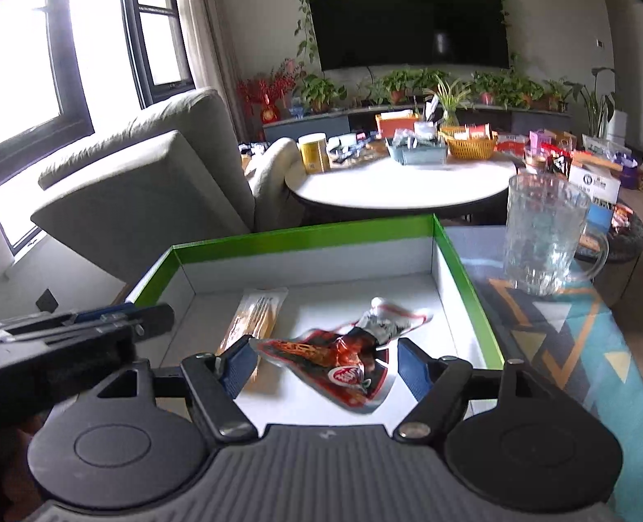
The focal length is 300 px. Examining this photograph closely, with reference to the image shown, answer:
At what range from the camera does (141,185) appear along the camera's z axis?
495 millimetres

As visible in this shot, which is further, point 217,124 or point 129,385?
point 217,124

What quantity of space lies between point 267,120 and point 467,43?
71.19 inches

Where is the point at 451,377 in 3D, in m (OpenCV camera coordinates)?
(0.037, 0.033, 0.077)

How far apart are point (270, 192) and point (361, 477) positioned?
851mm

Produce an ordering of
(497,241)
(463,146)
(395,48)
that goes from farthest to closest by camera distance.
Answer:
(395,48) > (463,146) > (497,241)

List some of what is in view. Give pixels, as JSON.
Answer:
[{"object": "red snack bag", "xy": [343, 357]}]

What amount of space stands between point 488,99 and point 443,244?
245.3cm

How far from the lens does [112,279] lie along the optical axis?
1192mm

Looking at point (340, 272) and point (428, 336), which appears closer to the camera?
point (428, 336)

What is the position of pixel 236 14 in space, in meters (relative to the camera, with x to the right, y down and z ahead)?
(-0.716, -2.063, 1.838)

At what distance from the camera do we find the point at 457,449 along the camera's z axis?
0.150ft

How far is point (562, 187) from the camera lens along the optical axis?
0.220 metres

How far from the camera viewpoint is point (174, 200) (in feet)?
1.780

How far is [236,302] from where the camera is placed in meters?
0.318

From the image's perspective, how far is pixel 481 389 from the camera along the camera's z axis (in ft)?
0.257

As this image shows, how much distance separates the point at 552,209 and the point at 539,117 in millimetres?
2637

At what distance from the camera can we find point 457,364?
8.6 centimetres
